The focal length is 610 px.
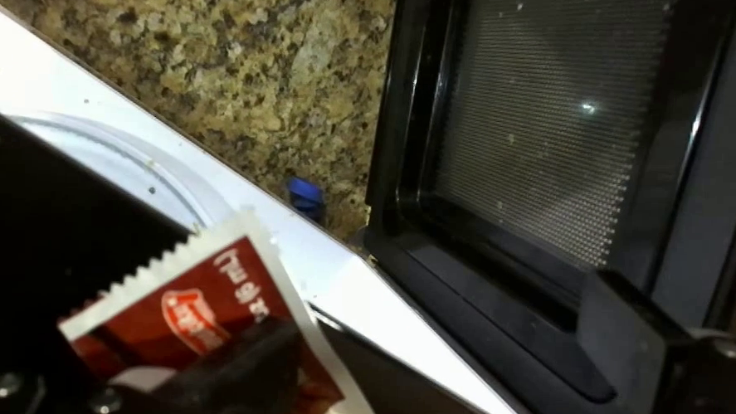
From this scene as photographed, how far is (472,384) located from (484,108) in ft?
0.470

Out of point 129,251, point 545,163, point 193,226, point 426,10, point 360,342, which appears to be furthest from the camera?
point 426,10

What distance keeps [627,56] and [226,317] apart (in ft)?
0.609

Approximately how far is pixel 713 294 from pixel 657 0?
0.343 feet

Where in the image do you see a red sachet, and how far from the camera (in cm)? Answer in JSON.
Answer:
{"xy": [187, 319], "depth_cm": 12.1}

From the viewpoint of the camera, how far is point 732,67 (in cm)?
18.5

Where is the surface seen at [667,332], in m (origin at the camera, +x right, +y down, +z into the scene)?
(0.062, 0.026, 0.133)

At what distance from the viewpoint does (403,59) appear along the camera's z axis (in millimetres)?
388

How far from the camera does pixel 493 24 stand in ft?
1.078

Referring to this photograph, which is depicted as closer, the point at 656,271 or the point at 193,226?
the point at 656,271

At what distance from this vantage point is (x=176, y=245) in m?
0.121

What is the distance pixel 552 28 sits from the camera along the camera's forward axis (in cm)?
28.2

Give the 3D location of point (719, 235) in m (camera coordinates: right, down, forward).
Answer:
(0.099, 0.008, 0.184)

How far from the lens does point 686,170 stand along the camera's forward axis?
196 millimetres

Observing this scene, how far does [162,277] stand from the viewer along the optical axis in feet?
0.384

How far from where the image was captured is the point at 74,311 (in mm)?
116

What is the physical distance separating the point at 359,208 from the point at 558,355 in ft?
0.754

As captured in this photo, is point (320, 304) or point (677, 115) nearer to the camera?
point (677, 115)
